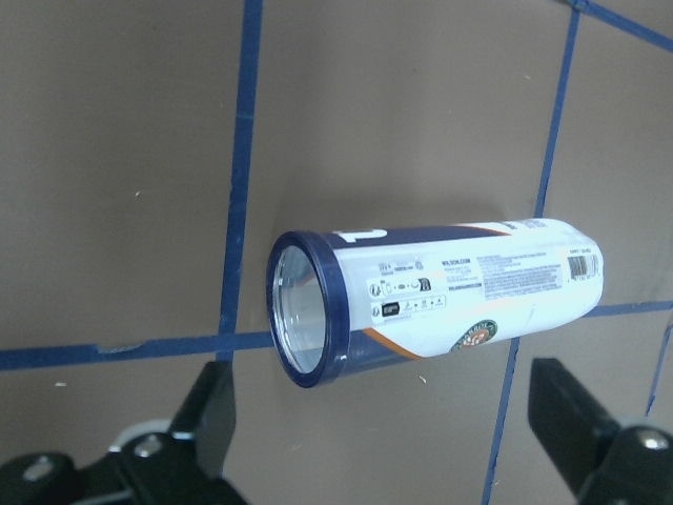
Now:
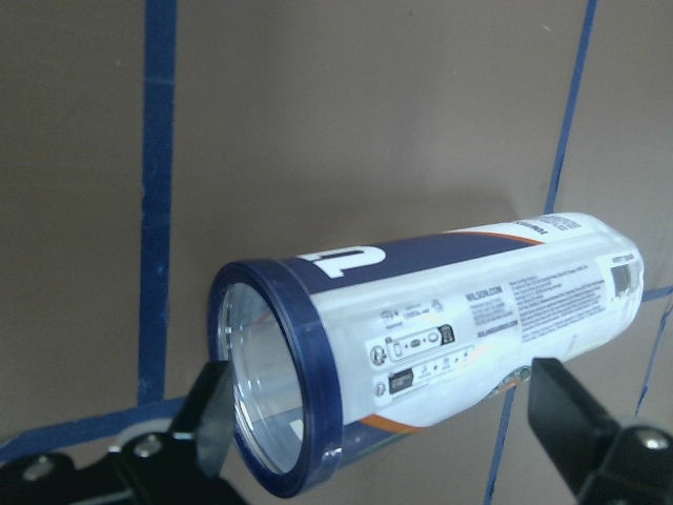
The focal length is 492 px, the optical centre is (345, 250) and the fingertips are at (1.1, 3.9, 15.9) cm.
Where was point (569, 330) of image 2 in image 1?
[528, 299]
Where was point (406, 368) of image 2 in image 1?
[394, 301]
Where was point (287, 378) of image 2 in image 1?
[317, 318]
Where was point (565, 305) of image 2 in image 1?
[523, 279]
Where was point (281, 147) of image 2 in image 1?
[321, 161]
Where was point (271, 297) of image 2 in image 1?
[309, 249]
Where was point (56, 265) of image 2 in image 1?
[175, 233]
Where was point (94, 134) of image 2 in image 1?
[203, 149]
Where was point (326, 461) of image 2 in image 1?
[336, 362]
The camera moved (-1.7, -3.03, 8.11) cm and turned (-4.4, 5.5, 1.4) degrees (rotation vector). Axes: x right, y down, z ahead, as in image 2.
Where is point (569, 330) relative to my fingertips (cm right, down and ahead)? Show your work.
In image 1: (528, 299)
Lens distortion: small
Without the rotation = (528, 299) rotated by (4.4, -5.5, -1.4) degrees = (476, 256)
Disparity in x = 476 - 569 = -93 px
Pixels from centre = 476 - 345 = 131 px
Depth = (focal length * move right - pixels from centre * move ahead) / disparity = (492 * (-1.7) - 131 * 8.11) / (-93) = (-836.4 - 1062.41) / (-93) = -1898.81 / (-93) = 20.4 cm
Right of the camera = (x - centre x) * depth / focal length = (569 - 345) * 20.4 / 492 = 9.3 cm
Down from the camera = (y - centre y) * depth / focal length = (330 - 250) * 20.4 / 492 = 3.3 cm
Offset = (right, down, depth) - fingertips = (9.3, 3.3, 20.4) - (1.1, 3.9, 15.9) = (8.2, -0.6, 4.5) cm
If I closed now, would that point be between the fingertips? no
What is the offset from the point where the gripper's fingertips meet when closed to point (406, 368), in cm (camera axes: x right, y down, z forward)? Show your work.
In image 1: (394, 301)
Lens distortion: small
Without the rotation = (394, 301) rotated by (4.4, -5.5, -1.4) degrees = (347, 262)
Disparity in y = 262 - 368 = -106 px
Pixels from centre = 262 - 250 = 12 px
Depth = (focal length * move down - pixels from centre * move ahead) / disparity = (492 * (-3.03) - 12 * 8.11) / (-106) = (-1490.76 - 97.32) / (-106) = -1588.08 / (-106) = 15.0 cm
Right of the camera = (x - centre x) * depth / focal length = (406 - 345) * 15.0 / 492 = 1.9 cm
Down from the camera = (y - centre y) * depth / focal length = (368 - 250) * 15.0 / 492 = 3.6 cm
Offset = (right, down, depth) - fingertips = (1.9, 3.6, 15.0) - (1.1, 3.9, 15.9) = (0.8, -0.3, -0.9) cm
If I closed now, would that point be between the fingertips? yes
